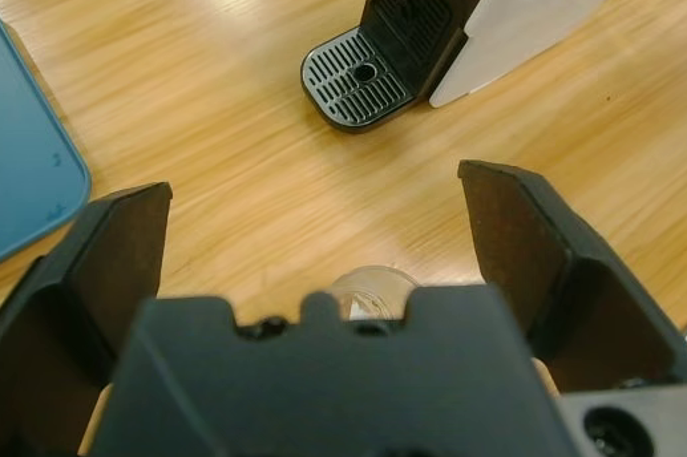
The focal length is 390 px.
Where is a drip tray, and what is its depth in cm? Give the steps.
Pixel: (351, 84)
Endpoints: (319, 45), (382, 121)
Apparent size = √((382 - 319)² + (121 - 45)²) = 99 px
Real size ≈ 8.5 cm
Distance = focal length · real size / apparent size = 390 · 8.5 / 99 = 33.5 cm
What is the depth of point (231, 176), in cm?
32.9
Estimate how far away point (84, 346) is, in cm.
8.2
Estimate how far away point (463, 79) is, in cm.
32.1
